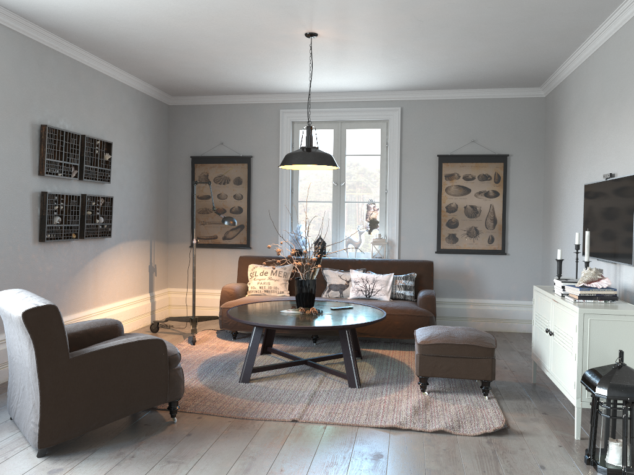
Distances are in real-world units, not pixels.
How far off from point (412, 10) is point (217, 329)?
3.91 metres

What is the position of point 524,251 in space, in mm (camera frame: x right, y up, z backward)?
(2349, -198, -6209)

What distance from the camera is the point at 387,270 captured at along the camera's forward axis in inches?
230

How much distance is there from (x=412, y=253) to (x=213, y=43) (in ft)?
10.6

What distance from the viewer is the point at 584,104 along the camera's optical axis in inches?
187

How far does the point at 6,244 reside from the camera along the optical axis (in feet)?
13.6

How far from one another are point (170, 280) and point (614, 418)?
5.38 m

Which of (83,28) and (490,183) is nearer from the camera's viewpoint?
(83,28)

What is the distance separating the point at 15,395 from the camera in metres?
3.17

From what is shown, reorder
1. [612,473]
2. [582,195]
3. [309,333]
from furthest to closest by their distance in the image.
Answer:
[309,333] > [582,195] > [612,473]

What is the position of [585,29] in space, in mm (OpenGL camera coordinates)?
(2074, 1578, -4244)

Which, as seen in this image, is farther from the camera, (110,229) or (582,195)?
(110,229)

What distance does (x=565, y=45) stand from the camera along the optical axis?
4.62 m

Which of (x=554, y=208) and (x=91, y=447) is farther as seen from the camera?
(x=554, y=208)

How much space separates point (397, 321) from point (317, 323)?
1363 mm

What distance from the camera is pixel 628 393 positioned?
265cm

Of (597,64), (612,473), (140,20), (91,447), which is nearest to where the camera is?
(612,473)

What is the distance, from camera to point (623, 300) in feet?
12.5

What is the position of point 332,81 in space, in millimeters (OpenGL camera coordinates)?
(171, 1649, -5949)

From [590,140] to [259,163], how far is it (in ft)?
12.0

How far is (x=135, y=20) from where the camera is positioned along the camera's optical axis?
4.17 metres

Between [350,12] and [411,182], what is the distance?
277cm

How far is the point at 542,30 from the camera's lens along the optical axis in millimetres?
4270
